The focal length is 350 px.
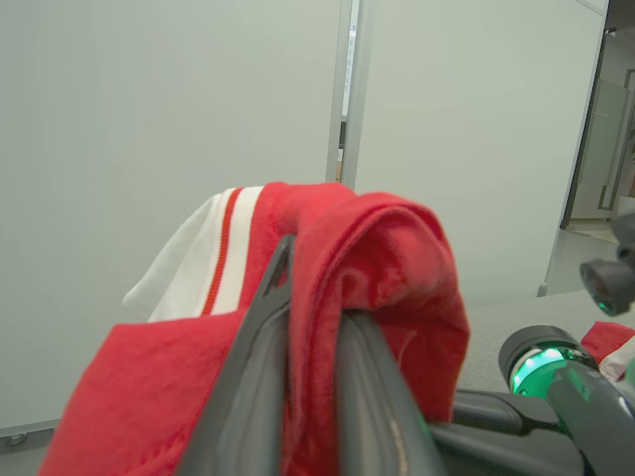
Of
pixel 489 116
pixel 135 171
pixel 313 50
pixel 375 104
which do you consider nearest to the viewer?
pixel 135 171

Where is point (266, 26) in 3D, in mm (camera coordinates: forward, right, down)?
(676, -102, -433)

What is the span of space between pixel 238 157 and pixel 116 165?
0.775 feet

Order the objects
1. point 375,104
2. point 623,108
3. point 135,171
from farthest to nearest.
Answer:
point 623,108 > point 375,104 > point 135,171

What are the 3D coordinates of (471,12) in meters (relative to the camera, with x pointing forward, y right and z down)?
(0.899, 0.413, -0.603)

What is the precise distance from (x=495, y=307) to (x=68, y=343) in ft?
2.898

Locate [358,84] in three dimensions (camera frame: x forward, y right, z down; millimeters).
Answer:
(817, 99, -370)

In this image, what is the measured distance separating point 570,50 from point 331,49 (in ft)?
2.956

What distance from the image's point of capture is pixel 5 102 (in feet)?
1.669

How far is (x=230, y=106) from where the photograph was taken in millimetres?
683

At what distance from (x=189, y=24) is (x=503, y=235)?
3.639 feet

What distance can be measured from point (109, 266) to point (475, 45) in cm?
106.1

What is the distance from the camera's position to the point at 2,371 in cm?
60.4

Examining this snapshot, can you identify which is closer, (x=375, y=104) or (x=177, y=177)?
(x=177, y=177)

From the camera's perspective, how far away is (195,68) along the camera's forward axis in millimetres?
634

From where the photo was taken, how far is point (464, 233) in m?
1.094

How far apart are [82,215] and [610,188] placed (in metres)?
5.397

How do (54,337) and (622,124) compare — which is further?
(622,124)

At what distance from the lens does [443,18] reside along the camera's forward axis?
865 millimetres

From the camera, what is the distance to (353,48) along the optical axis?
799 millimetres

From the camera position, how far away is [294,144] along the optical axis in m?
0.770

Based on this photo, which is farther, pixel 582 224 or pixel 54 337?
pixel 582 224

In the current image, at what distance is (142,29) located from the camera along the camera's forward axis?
0.575 m
